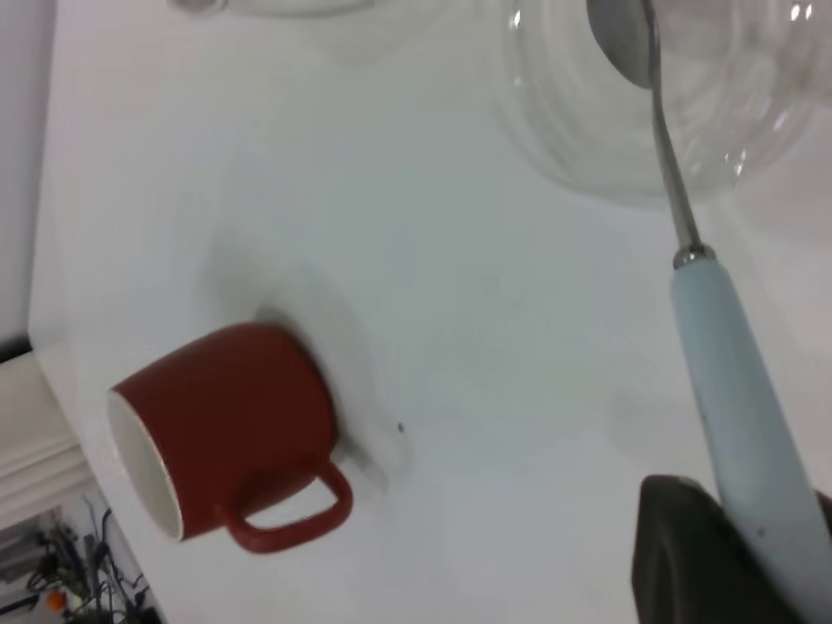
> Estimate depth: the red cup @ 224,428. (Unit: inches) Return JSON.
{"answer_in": 14.1}
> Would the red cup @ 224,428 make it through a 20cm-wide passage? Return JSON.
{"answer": true}
